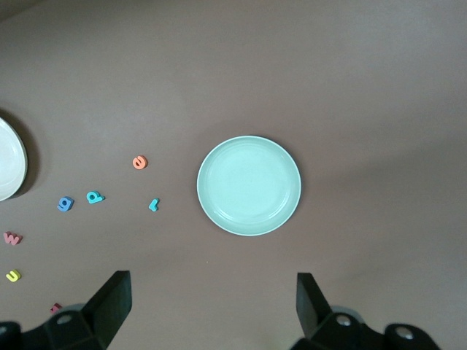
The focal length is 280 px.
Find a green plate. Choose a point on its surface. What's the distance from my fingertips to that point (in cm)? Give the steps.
Where the fingertips would meet: pixel (216, 279), depth ≈ 16.4 cm
Green plate: pixel (249, 185), depth ≈ 56.2 cm
Ahead = object depth − fingertip depth = 56.2 − 16.4 = 39.8 cm
Right of the fingertips ≈ 3.8 cm
Down from the fingertips ≈ -4.1 cm
Straight-line distance = √(ahead² + right² + down²) = √(39.8² + 3.8² + (-4.1)²) = 40.2 cm
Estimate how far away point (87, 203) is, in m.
0.60
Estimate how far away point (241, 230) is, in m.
0.57
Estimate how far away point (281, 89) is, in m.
0.52
